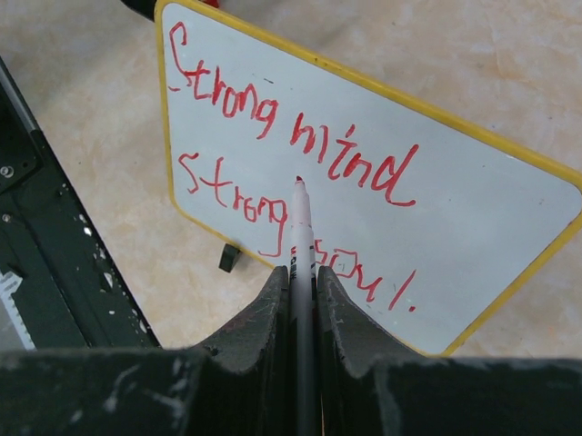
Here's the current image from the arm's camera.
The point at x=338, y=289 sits one hundred thirteen millimetres from the camera.
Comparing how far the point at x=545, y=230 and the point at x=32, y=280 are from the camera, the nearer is the point at x=545, y=230.
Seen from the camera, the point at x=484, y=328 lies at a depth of three hundred fifty-eight millimetres.
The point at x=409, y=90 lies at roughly four hundred one millimetres from the camera.
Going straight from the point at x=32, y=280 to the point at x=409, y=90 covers four hundred sixty-two millimetres.
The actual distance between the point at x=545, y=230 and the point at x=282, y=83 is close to one hundred eighty-three millimetres.
